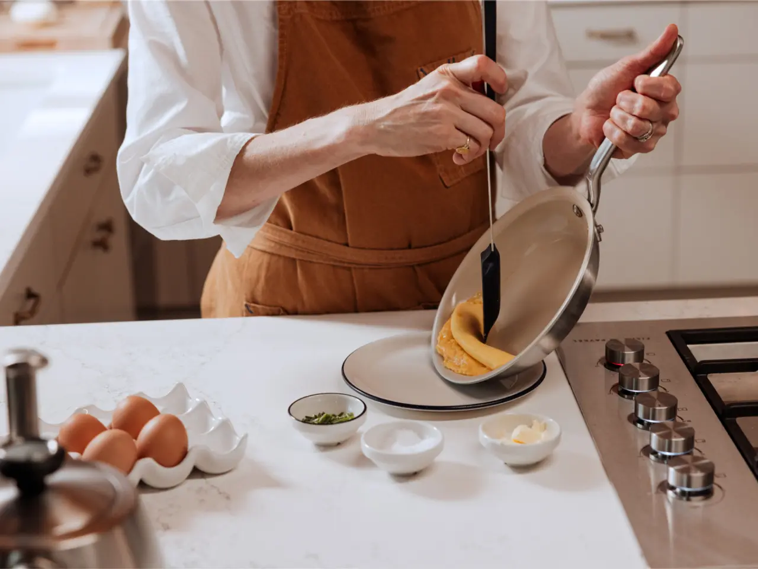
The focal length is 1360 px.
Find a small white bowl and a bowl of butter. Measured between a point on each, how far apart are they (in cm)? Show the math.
Small white bowl: pixel (402, 446), depth ≈ 136.6 cm
Bowl of butter: pixel (520, 438), depth ≈ 134.6 cm
Offset in the image plane ≈ 11.7 cm
Depth offset = 136.6 − 134.6 = 2.0 cm
Distance = √(offset in the image plane² + depth offset²) = √(11.7² + 2.0²) = 11.9 cm
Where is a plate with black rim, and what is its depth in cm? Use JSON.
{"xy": [421, 379], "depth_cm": 151.8}
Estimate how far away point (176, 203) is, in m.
1.659
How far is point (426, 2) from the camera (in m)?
1.766
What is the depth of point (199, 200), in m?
1.618
